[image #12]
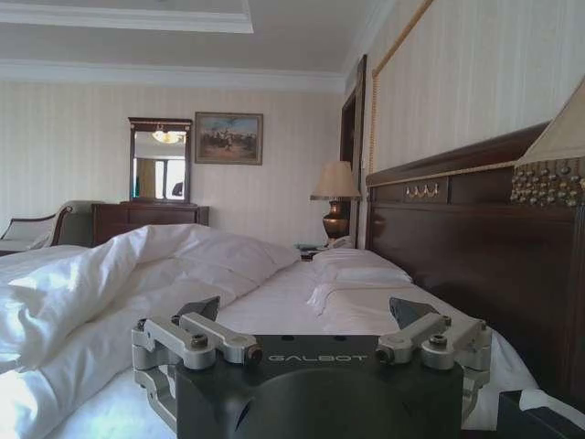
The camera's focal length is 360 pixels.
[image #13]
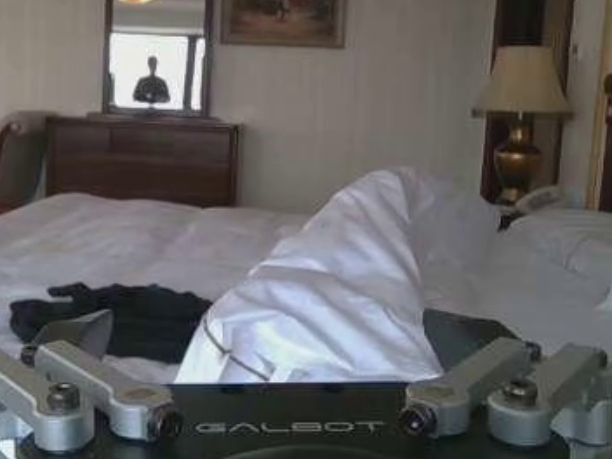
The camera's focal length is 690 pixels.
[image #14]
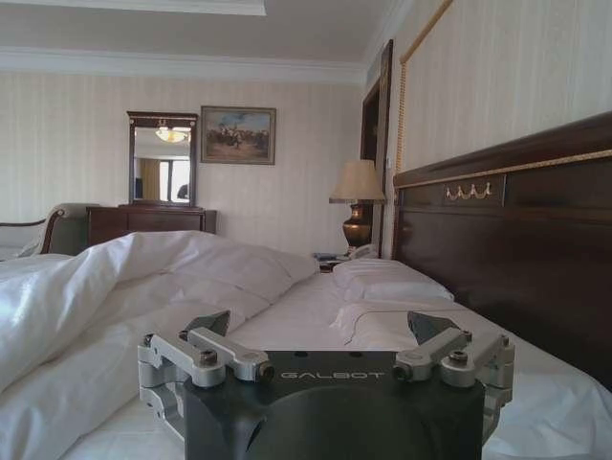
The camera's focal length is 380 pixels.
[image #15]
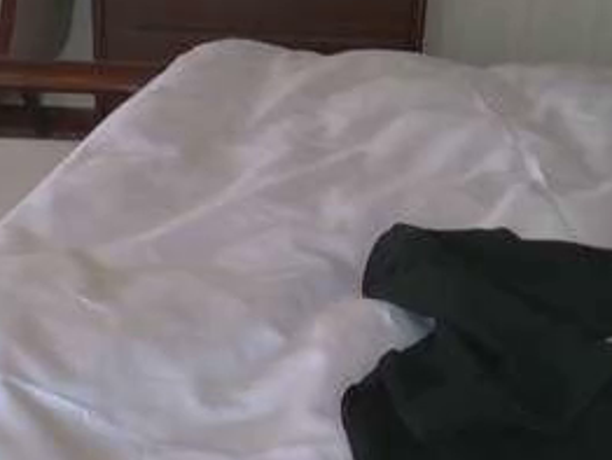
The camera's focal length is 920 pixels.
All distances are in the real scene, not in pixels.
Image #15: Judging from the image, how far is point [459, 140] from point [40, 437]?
about 0.76 meters
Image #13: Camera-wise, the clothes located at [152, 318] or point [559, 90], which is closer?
the clothes located at [152, 318]
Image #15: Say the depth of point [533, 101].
about 1.38 meters
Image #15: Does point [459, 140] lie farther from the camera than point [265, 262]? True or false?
true
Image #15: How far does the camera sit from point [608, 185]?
about 0.96 meters
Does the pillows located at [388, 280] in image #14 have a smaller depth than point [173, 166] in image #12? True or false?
true
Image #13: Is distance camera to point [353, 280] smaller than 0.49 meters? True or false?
false
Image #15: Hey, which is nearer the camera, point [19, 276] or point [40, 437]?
point [40, 437]
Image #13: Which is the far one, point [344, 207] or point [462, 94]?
point [462, 94]
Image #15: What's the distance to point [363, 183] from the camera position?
about 0.91 meters
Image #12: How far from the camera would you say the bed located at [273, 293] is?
about 1.60 meters
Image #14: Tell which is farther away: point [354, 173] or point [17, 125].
point [17, 125]
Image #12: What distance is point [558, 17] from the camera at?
about 0.89 meters
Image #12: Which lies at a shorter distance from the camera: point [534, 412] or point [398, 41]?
point [534, 412]
